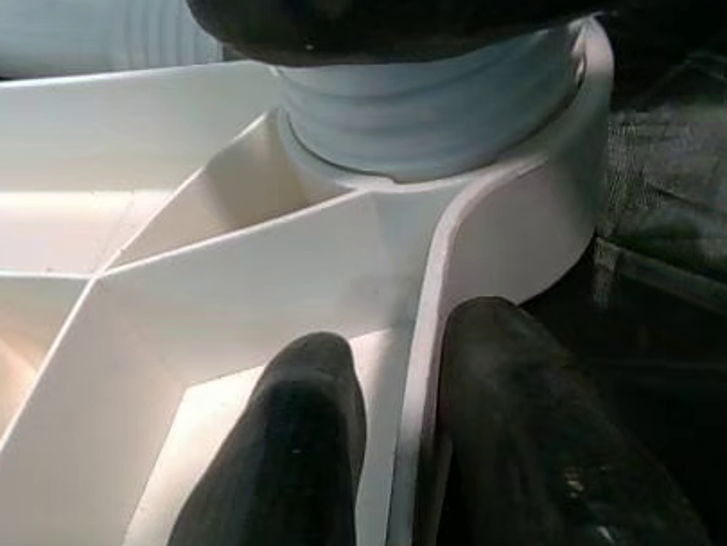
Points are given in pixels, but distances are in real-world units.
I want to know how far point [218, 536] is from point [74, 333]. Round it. around 6 cm
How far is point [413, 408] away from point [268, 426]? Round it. around 2 cm
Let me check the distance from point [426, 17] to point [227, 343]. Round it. around 7 cm
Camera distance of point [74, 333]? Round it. around 11 cm
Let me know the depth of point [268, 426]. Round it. around 7 cm
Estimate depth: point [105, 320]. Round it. around 12 cm
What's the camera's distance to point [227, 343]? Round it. around 13 cm
